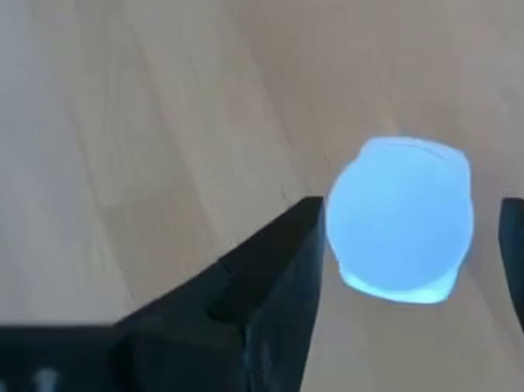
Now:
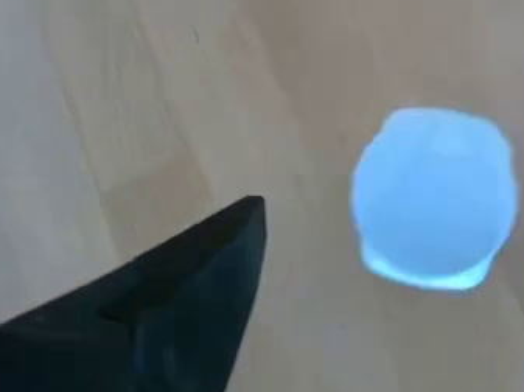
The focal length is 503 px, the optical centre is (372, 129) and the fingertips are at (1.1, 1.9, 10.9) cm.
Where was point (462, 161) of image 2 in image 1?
[427, 186]
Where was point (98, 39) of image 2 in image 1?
[100, 65]
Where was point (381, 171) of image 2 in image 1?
[355, 196]
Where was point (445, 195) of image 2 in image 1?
[408, 217]
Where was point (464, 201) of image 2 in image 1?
[423, 223]
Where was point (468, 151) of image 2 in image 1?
[433, 177]
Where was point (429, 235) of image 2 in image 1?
[393, 254]
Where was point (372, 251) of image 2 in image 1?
[348, 269]
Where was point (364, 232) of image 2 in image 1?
[338, 252]
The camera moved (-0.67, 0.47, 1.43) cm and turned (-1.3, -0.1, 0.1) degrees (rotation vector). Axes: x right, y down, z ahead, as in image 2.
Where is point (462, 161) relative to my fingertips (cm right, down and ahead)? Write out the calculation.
In image 1: (427, 186)
Lens distortion: small
Without the rotation = (427, 186) rotated by (1.3, 0.1, -0.1) degrees = (428, 174)
Shift in x = 428 - 462 = -34 px
Pixels from centre = 428 - 372 = 56 px
Depth = (focal length · move right - pixels from centre · move ahead) / shift = (503 · (-0.67) - 56 · 1.43) / (-34) = (-337.01 - 80.08) / (-34) = -417.09 / (-34) = 12.3 cm
Right of the camera = (x - centre x) · depth / focal length = (462 - 372) · 12.3 / 503 = 2.2 cm
Down from the camera = (y - centre y) · depth / focal length = (161 - 129) · 12.3 / 503 = 0.8 cm
Offset = (right, down, depth) - fingertips = (2.2, 0.8, 12.3) - (1.1, 1.9, 10.9) = (1.1, -1.1, 1.4) cm
Is that point where the fingertips would close? no
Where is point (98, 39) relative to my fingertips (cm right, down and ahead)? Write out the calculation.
In image 1: (100, 65)
Lens distortion: small
Without the rotation = (100, 65) rotated by (1.3, 0.1, -0.1) degrees = (100, 54)
Shift in y = 54 - 39 = 15 px
Pixels from centre = 54 - 129 = -75 px
Depth = (focal length · move down - pixels from centre · move ahead) / shift = (503 · 0.47 - (-75) · 1.43) / 15 = (236.41 - (-107.25)) / 15 = 343.66 / 15 = 22.9 cm
Right of the camera = (x - centre x) · depth / focal length = (98 - 372) · 22.9 / 503 = -12.5 cm
Down from the camera = (y - centre y) · depth / focal length = (39 - 129) · 22.9 / 503 = -4.1 cm
Offset = (right, down, depth) - fingertips = (-12.5, -4.1, 22.9) - (1.1, 1.9, 10.9) = (-13.6, -6.0, 12.0) cm
Is that point where the fingertips would close? no
